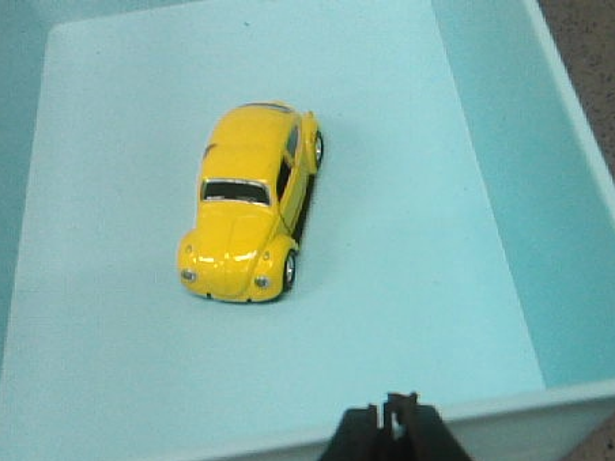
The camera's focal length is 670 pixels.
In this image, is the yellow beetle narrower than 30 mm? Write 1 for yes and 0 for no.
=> 0
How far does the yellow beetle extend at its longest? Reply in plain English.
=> Best guess, 91 mm.
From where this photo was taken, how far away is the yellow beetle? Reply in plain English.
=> 279 mm, roughly.
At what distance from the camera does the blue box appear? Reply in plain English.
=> It's 156 mm away.
